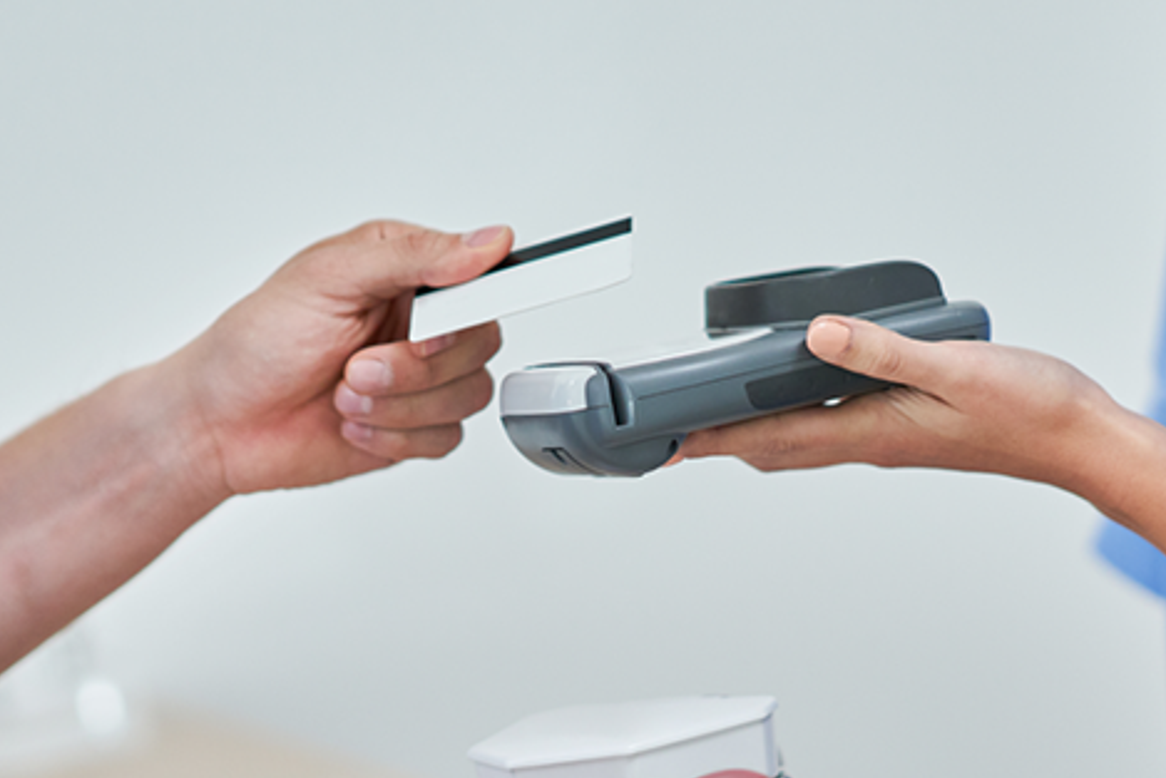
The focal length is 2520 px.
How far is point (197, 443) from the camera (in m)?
1.13
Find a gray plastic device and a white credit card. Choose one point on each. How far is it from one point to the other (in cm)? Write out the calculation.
Gray plastic device: pixel (724, 366), depth: about 90.7 cm
White credit card: pixel (528, 279), depth: about 94.7 cm
Difference in the image plane: about 8.0 cm
Depth difference = 94.7 - 90.7 = 4.0 cm
Straight-line distance = sqrt(difference in the image plane^2 + depth difference^2) = sqrt(8.0^2 + 4.0^2) = 8.9 cm
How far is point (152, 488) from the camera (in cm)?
113.8
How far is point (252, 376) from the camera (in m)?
1.11
